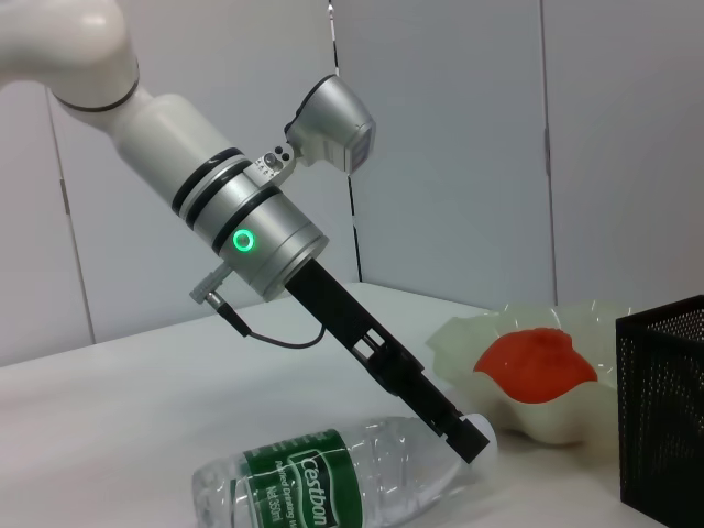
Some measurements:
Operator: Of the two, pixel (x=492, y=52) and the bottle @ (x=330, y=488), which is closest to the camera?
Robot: The bottle @ (x=330, y=488).
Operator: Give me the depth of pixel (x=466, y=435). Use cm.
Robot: Around 37.2cm.
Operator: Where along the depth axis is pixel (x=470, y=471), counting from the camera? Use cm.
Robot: Around 38.2cm.
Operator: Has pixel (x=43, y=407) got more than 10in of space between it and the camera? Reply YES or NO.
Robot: YES.
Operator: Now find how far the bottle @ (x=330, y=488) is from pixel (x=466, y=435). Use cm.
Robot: Around 8.1cm.
